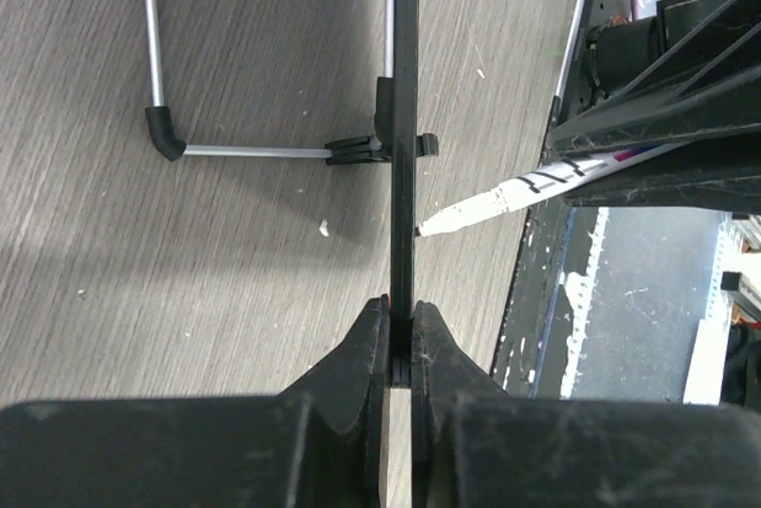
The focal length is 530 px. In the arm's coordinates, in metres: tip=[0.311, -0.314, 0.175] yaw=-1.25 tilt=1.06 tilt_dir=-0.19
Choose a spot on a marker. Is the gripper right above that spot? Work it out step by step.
Marker: pixel (531, 188)
Where the gripper would land: (195, 281)
Offset right in the image ≈ 0.044 m
Offset up in the image ≈ 0.036 m
Image right, in the arm's axes = (cos(yaw), sin(yaw)) = (cos(-1.25), sin(-1.25)) = (0.315, -0.949)
Image up, in the arm's axes = (-sin(yaw), cos(yaw)) = (0.949, 0.315)
Move = offset right * image right + offset up * image up = 0.044 * (0.315, -0.949) + 0.036 * (0.949, 0.315) = (0.048, -0.030) m
New position = tip + move = (0.311, -0.314) + (0.048, -0.030) = (0.359, -0.344) m
Distance to move = sqrt(0.048^2 + (-0.030)^2) = 0.057 m
Lined up (within 0.02 m)? 0.057 >= 0.02, so no
